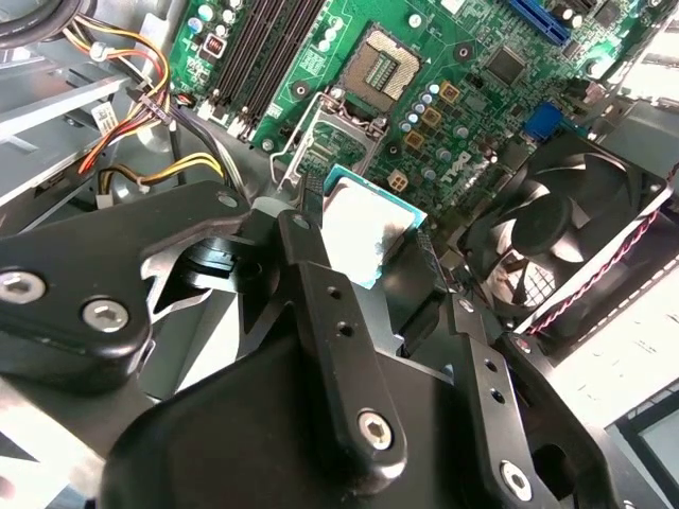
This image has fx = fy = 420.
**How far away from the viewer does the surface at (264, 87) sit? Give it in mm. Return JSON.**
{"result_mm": 267}

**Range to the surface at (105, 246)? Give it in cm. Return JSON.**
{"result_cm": 7.7}

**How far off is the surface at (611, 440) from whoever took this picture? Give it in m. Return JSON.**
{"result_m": 0.099}

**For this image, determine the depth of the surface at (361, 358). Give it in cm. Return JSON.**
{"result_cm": 7.6}

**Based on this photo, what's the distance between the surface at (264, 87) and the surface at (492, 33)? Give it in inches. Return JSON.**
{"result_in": 5.7}

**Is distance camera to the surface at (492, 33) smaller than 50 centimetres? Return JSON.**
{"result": true}

